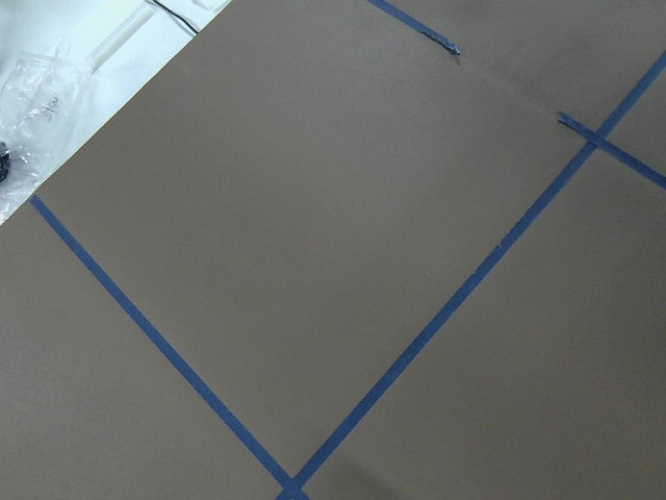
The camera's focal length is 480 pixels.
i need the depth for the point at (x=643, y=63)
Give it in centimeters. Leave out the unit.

44.8

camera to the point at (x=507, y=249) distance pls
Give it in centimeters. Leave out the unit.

41.9

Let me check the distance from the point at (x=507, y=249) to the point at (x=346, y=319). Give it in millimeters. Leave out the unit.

152

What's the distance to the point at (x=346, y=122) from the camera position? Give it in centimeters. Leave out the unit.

47.7

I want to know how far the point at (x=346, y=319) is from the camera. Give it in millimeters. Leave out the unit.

423

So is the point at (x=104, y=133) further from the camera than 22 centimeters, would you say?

yes

